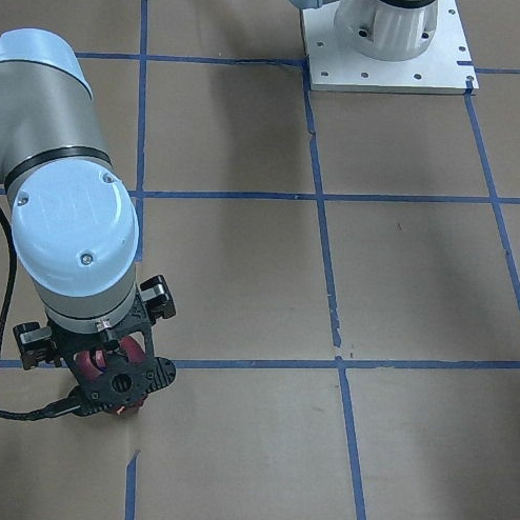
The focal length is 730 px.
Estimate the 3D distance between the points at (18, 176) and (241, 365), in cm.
43.9
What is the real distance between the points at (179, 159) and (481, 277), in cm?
42.3
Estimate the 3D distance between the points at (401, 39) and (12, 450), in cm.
77.5
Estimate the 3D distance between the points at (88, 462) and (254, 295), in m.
0.280
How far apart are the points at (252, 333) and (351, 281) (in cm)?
14.9
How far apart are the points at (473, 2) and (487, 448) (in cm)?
73.3
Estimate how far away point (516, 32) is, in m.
1.154
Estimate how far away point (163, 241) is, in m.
0.938
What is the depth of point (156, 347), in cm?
86.4
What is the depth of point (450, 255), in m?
0.949
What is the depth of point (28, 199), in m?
0.444
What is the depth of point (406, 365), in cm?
86.7
